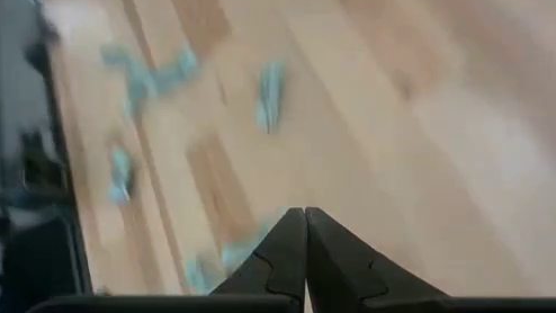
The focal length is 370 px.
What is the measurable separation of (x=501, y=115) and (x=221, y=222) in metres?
0.210

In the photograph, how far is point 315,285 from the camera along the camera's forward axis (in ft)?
0.289

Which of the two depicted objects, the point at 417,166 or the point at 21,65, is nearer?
the point at 417,166

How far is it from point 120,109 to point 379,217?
28.3 centimetres

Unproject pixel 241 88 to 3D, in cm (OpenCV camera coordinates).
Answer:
(-3.2, -5.9, 31.8)

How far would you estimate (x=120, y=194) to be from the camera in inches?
13.41

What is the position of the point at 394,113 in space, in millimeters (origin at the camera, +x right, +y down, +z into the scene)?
(80, -30, 256)

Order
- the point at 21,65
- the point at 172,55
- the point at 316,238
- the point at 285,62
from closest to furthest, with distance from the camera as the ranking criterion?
the point at 316,238
the point at 285,62
the point at 172,55
the point at 21,65

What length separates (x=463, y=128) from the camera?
0.768 feet

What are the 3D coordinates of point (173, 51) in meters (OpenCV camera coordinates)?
(-0.105, -0.105, 0.365)

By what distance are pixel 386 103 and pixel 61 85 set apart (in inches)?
15.21

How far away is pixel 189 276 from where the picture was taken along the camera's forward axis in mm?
295

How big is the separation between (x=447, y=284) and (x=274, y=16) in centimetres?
24.6

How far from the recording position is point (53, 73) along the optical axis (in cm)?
44.9

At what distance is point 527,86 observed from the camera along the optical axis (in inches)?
8.83

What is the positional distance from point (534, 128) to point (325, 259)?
20.2 cm

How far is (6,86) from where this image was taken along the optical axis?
494mm

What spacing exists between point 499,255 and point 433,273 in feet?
0.122

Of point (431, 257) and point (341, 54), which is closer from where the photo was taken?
point (431, 257)

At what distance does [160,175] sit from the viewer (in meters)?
0.334

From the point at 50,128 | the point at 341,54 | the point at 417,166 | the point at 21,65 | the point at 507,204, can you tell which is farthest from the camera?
the point at 21,65

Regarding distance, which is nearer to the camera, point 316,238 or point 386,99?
point 316,238

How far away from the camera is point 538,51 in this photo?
8.90 inches
